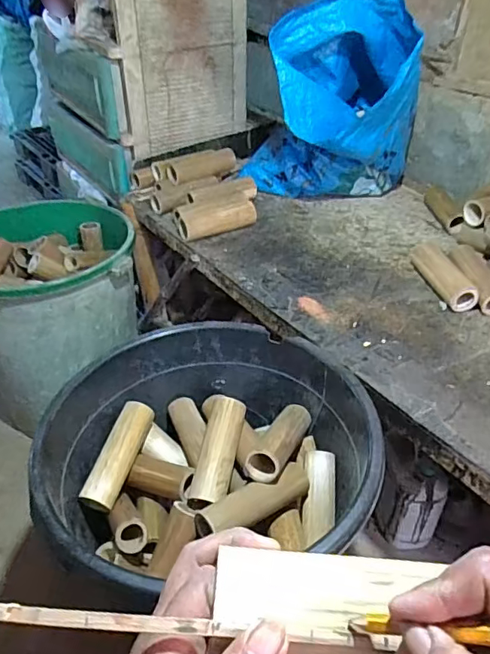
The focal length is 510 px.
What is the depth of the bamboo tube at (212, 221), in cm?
118.7
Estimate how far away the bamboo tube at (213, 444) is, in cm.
82.6
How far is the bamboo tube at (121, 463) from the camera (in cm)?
85.3
